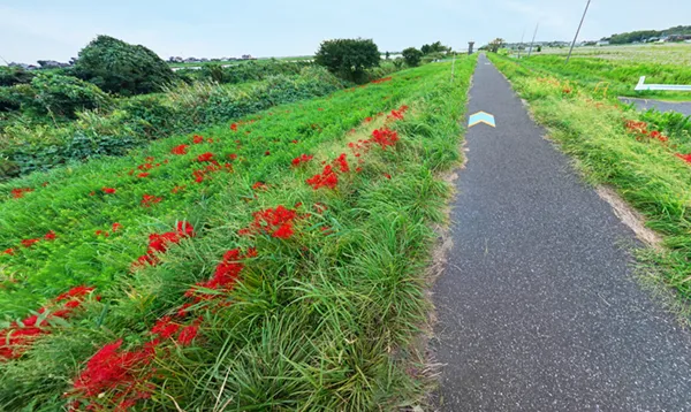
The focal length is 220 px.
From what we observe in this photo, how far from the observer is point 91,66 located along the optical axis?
454 inches

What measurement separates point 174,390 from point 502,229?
2.99m

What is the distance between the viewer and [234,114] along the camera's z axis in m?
9.65

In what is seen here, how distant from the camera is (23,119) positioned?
6.78 m

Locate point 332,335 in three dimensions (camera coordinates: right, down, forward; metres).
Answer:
(-0.09, 0.84, 1.42)

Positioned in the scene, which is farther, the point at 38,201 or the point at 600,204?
the point at 38,201

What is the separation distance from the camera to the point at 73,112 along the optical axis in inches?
299

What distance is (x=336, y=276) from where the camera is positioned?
5.91 ft

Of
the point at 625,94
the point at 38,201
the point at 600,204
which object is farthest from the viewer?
the point at 625,94

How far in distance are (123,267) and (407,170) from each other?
3413 mm

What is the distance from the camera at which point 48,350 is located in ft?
3.99

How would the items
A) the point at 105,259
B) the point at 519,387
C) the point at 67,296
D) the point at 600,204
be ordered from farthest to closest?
the point at 600,204 > the point at 105,259 > the point at 67,296 > the point at 519,387

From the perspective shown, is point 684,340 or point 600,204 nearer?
point 684,340

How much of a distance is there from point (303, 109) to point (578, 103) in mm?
8872

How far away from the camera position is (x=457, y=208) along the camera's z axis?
2779mm

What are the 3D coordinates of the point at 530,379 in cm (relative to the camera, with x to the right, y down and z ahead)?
(109, 103, 130)

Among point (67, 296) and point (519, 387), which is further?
point (67, 296)

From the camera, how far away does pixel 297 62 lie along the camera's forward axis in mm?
22891

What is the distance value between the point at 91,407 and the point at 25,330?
2.63 feet

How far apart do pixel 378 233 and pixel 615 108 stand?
24.0ft

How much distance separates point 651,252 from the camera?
6.38ft

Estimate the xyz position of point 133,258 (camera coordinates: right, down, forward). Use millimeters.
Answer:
(-2003, 494, 2062)

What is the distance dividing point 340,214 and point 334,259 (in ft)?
2.34
